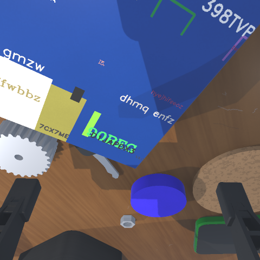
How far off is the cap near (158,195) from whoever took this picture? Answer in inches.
~8 in.
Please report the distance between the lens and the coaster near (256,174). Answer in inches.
~7 in.
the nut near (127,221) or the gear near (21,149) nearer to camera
The gear.
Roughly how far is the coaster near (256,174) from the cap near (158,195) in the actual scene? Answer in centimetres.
~8 cm.
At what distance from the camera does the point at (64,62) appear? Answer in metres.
~0.10 m.
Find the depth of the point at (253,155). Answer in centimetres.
~17 cm.
